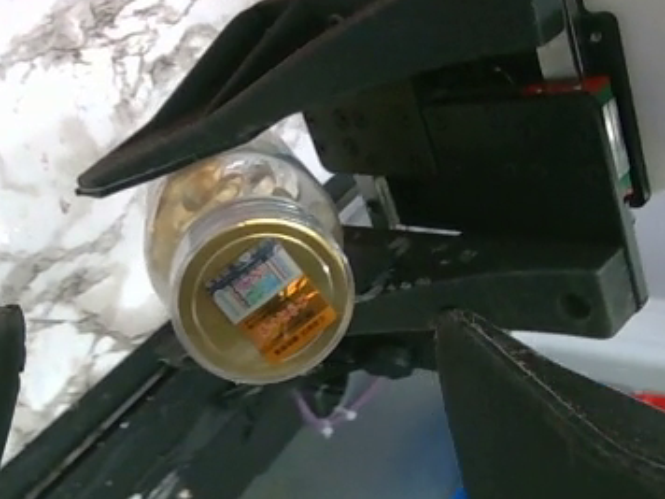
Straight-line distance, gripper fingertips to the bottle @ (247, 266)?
That's about 0.5 in.
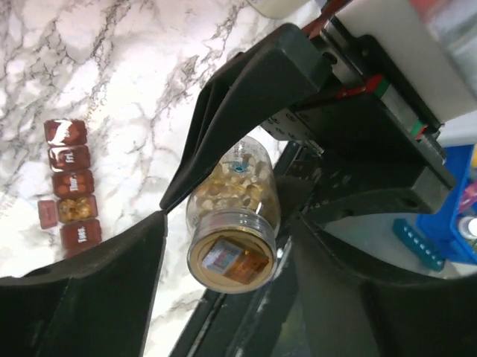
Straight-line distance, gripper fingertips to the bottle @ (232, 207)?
That's about 0.8 in.
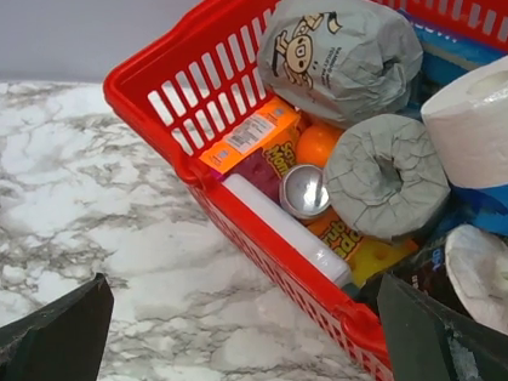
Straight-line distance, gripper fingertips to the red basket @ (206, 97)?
That's about 14.2 in.
